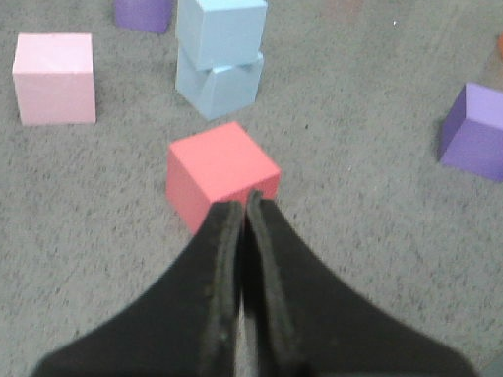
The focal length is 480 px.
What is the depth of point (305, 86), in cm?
53.9
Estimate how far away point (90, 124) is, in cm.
44.5
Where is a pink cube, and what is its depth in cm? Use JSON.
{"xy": [52, 67], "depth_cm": 40.4}
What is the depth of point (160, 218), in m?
0.38
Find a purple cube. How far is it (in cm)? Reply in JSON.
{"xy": [488, 134], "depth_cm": 43.7}
